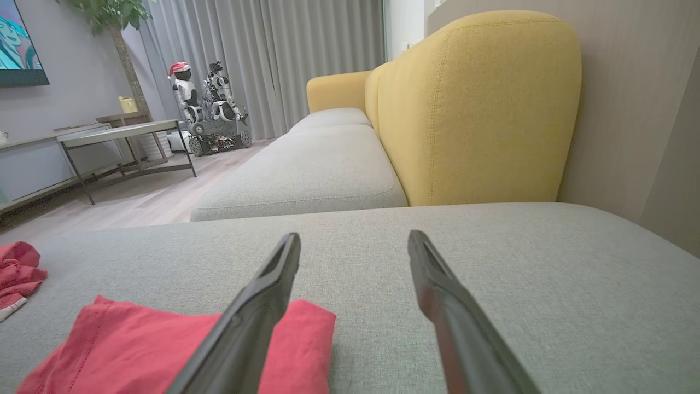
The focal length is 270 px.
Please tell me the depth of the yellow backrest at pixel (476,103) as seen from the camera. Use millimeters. 494 mm
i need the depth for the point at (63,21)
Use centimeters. 223.8 cm
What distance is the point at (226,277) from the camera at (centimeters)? 30.8 cm
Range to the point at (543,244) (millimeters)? 321 mm
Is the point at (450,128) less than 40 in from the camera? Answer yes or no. yes
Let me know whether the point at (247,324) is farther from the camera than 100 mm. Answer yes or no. no
